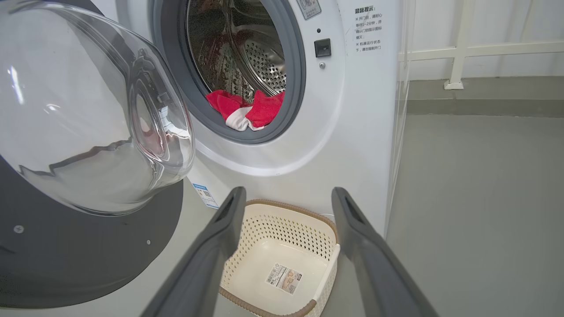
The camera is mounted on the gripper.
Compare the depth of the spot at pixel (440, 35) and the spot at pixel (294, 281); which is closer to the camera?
The spot at pixel (294, 281)
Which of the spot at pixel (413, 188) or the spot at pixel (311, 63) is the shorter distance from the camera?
The spot at pixel (311, 63)
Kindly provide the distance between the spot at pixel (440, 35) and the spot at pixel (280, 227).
About 110.8 cm
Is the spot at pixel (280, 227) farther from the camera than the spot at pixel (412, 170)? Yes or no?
No
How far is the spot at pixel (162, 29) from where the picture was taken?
About 41.1 cm
